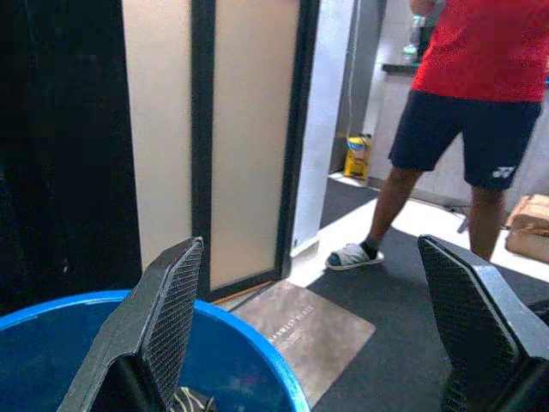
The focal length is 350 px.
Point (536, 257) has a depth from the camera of 1549 mm.
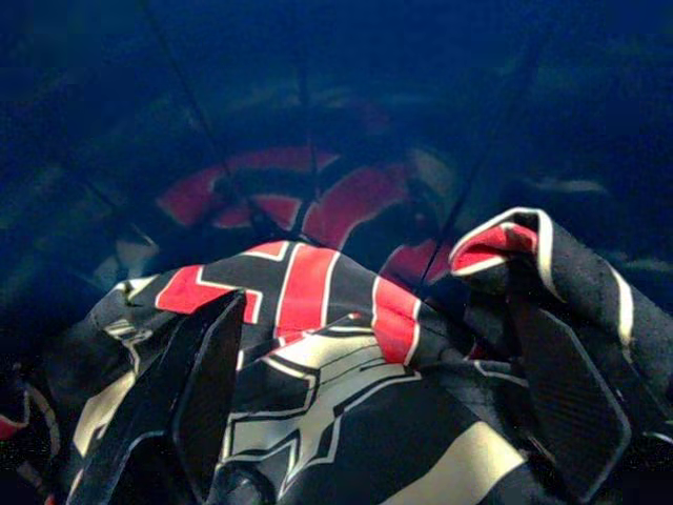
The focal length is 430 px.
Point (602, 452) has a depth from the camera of 73 mm.
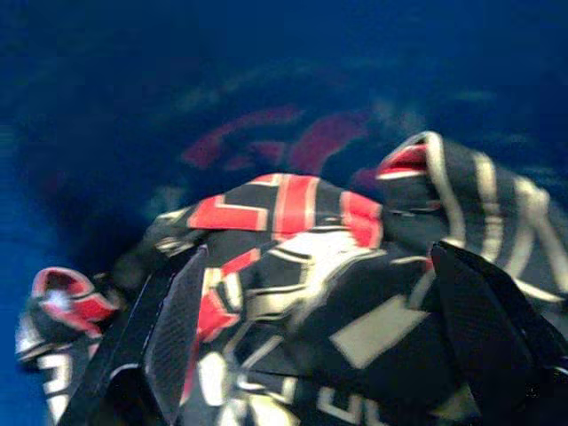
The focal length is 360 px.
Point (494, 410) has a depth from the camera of 73 mm.
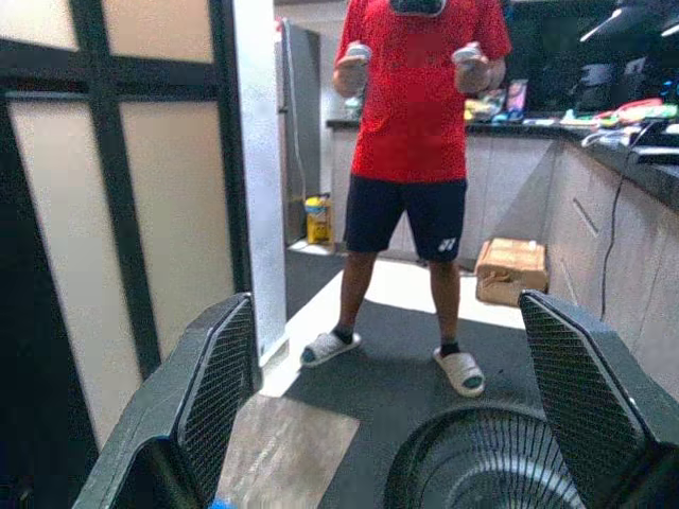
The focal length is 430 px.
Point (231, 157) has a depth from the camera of 1146 mm.
